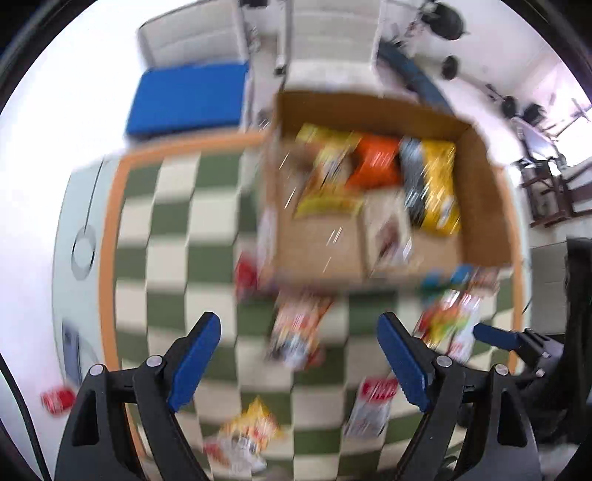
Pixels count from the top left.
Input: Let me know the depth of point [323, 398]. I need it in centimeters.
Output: 29.3 centimeters
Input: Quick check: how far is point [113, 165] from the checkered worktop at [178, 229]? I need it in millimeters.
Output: 265 millimeters
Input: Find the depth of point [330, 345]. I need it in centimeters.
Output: 30.6 centimeters
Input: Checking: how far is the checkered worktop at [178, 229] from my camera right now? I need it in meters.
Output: 0.328 meters
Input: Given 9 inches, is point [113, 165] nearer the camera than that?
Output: No
